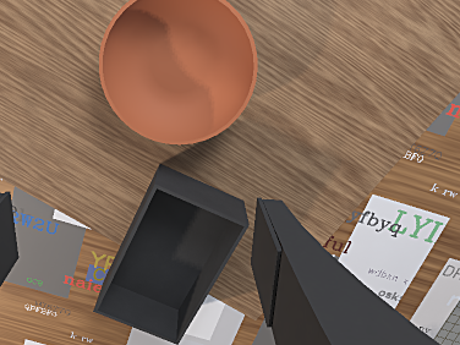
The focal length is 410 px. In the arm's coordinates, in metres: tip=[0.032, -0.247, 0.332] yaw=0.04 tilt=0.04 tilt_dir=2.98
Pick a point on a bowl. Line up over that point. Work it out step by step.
Bowl: at (178, 64)
Where the gripper would land: (181, 65)
Offset right in the image ≈ -0.003 m
Offset up in the image ≈ 0.001 m
Image right, in the arm's axes = (cos(yaw), sin(yaw)) = (cos(0.04), sin(0.04)) = (0.999, 0.040)
Image up, in the arm's axes = (-sin(yaw), cos(yaw)) = (-0.040, 0.999)
Move = offset right × image right + offset up × image up = -0.003 × (0.999, 0.040) + 0.001 × (-0.040, 0.999) = (-0.003, 0.001) m
Target = tip + move = (0.032, -0.247) + (-0.003, 0.001) = (0.029, -0.246) m
Length of the move = √((-0.003)² + 0.001²) = 0.003 m
Already lined up (within 0.02 m)? 0.003 < 0.02, so yes
